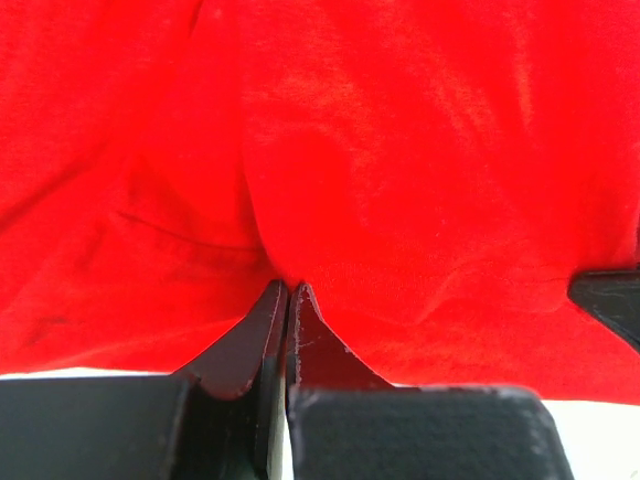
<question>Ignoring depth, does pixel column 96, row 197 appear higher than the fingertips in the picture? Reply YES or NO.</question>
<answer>YES</answer>
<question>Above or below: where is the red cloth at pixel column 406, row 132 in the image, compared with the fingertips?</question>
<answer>above</answer>
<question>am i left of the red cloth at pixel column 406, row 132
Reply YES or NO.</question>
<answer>YES</answer>
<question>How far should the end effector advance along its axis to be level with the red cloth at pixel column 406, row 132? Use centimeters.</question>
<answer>3 cm</answer>
